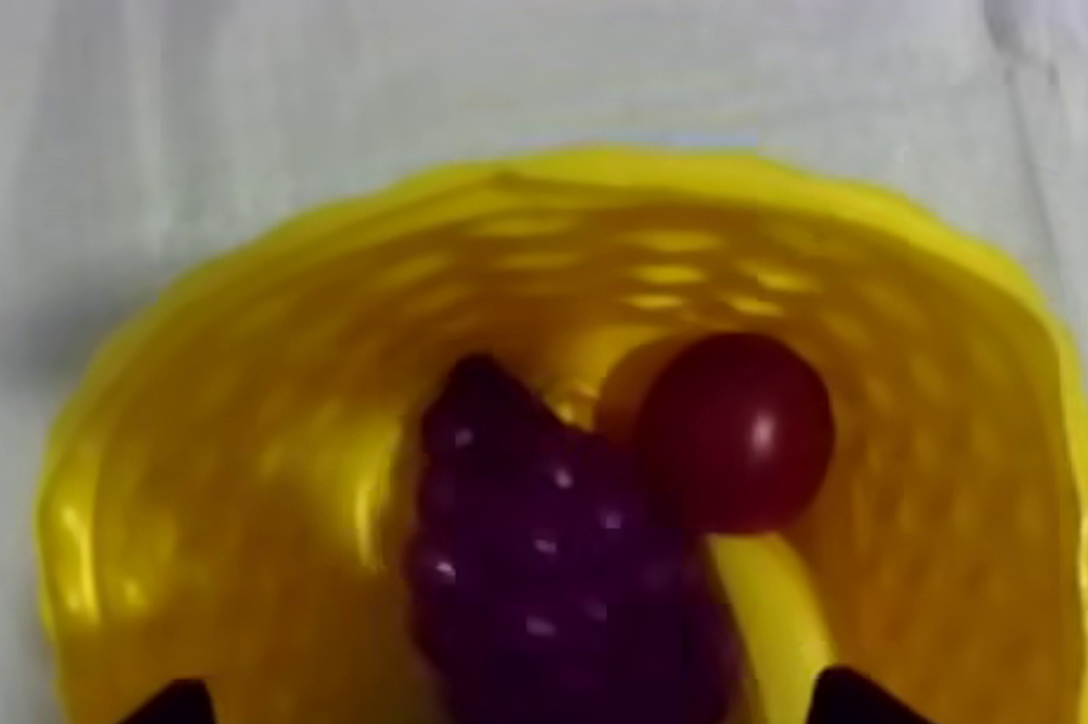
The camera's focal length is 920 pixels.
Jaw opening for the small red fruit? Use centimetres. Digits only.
5.1
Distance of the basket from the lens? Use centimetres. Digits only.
18.9
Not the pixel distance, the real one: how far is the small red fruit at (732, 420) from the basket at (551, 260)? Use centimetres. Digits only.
6.4
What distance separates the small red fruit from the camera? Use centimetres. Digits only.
21.8
